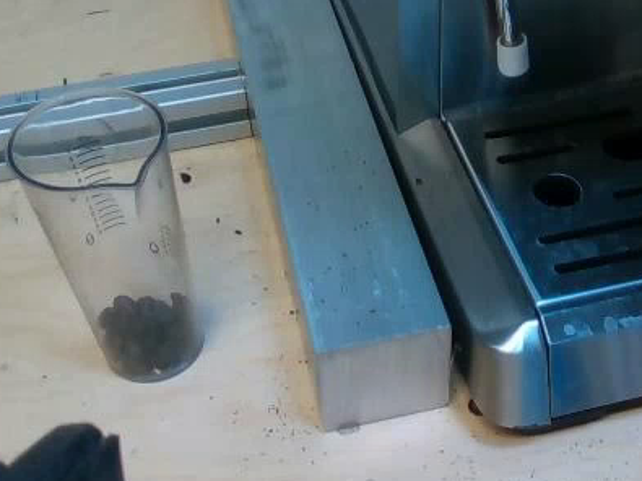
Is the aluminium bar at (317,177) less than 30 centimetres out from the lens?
No
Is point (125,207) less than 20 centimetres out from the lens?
No
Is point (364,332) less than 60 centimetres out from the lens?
Yes
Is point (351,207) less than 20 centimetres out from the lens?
No
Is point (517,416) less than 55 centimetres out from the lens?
Yes
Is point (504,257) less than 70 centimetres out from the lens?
Yes
